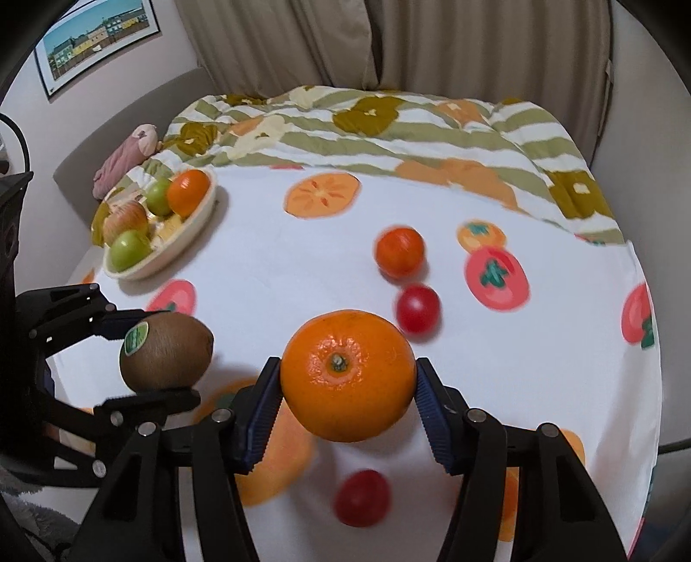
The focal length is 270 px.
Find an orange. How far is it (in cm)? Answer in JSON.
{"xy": [347, 381], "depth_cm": 8.8}
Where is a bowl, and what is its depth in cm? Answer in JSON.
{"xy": [190, 236], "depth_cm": 24.8}
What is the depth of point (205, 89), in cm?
104.6
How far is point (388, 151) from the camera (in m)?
0.618
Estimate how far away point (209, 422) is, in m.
0.069
